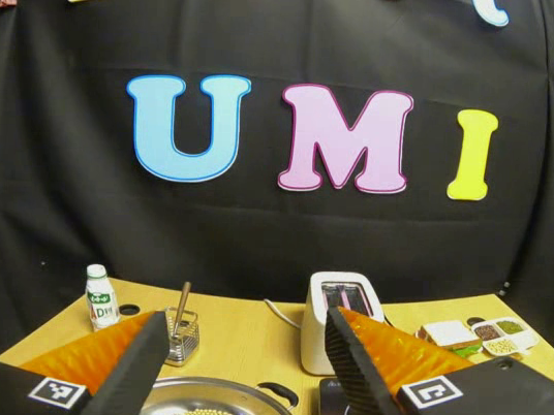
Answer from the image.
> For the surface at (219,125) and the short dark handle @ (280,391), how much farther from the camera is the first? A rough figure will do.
~308 mm
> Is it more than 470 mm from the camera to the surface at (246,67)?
yes
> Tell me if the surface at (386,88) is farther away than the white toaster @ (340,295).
yes
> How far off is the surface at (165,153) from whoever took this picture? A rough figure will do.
~837 mm
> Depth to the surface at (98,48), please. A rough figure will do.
~737 mm
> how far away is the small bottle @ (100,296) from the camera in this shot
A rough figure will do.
~557 mm
